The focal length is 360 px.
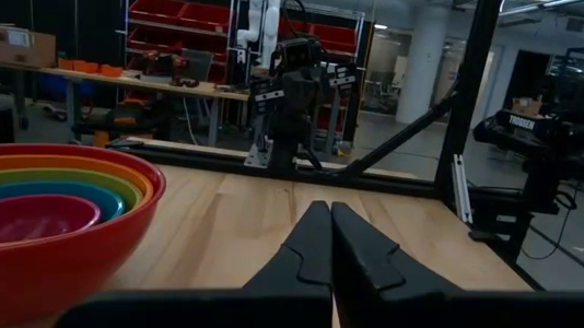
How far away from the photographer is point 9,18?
13.645ft

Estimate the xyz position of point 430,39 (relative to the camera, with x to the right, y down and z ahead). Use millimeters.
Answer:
(1903, -1705, 4748)

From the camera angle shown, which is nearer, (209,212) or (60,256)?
(60,256)

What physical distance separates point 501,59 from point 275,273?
5801 mm

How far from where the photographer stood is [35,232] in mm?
384

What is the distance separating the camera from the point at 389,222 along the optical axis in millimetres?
614

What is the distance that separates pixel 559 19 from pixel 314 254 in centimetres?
616.1

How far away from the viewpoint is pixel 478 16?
0.699m

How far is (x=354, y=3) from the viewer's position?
4737 millimetres

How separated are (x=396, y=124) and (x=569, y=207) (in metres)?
4.389

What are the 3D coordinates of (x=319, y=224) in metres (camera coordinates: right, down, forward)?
(0.007, 0.015, 0.088)

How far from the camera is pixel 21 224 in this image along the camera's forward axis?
38.2 centimetres

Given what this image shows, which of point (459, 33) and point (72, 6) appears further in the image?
point (459, 33)

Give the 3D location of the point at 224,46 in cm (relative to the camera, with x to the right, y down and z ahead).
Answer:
(-71.5, -125.7, 379.8)

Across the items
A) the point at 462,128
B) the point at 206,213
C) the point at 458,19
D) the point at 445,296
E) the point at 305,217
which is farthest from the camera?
the point at 458,19

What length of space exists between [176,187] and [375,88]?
15.539 feet

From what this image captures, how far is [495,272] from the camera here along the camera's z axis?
0.491 meters

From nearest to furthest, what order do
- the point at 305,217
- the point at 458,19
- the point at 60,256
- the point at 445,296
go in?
the point at 445,296 → the point at 305,217 → the point at 60,256 → the point at 458,19

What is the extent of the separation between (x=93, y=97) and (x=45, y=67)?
0.498 meters

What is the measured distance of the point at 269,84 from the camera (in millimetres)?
599

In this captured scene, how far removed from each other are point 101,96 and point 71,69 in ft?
1.674

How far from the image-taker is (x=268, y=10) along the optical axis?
7.970 ft

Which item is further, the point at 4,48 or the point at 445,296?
the point at 4,48
